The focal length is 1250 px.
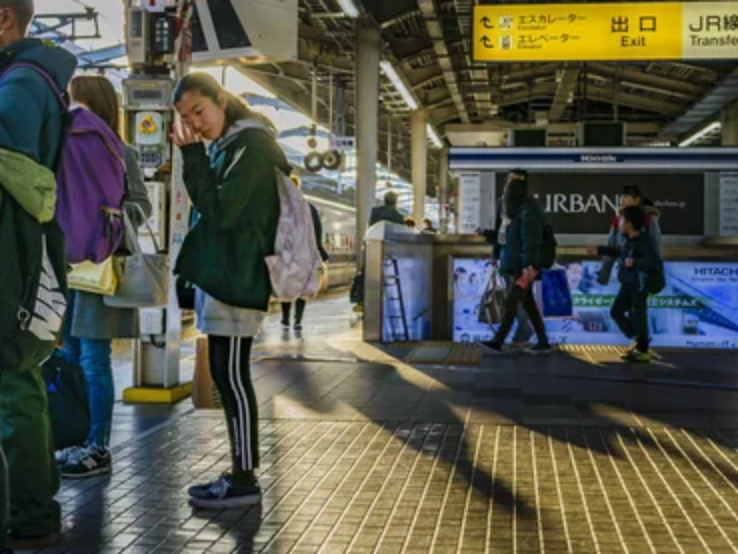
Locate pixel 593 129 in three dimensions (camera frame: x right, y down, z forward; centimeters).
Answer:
(346, -229, 1942)

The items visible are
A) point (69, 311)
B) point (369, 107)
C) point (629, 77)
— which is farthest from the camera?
point (629, 77)

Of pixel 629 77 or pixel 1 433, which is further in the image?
pixel 629 77

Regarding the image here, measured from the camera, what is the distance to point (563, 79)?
101 ft

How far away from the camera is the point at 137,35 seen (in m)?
7.88

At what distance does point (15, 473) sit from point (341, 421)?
10.6ft

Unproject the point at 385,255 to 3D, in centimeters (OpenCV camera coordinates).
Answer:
(17, -23, 1306)

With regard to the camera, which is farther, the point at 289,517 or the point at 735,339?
the point at 735,339

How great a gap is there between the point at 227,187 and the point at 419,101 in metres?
28.6

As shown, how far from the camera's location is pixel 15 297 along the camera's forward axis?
12.4 feet

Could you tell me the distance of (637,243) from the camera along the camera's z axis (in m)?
11.6

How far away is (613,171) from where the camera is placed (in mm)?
17390

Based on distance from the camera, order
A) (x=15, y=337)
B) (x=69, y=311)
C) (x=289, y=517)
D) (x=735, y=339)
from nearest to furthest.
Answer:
1. (x=15, y=337)
2. (x=289, y=517)
3. (x=69, y=311)
4. (x=735, y=339)

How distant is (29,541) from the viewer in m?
4.48

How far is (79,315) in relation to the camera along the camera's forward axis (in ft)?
19.6

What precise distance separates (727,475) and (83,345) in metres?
3.14

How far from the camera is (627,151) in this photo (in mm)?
17344

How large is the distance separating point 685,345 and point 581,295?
1297 millimetres

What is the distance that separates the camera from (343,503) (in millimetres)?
5258

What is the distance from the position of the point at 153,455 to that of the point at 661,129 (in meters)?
33.3

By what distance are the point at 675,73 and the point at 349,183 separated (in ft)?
111

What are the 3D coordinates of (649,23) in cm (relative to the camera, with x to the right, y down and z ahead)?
(323, -293, 1448)

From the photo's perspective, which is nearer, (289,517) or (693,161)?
(289,517)
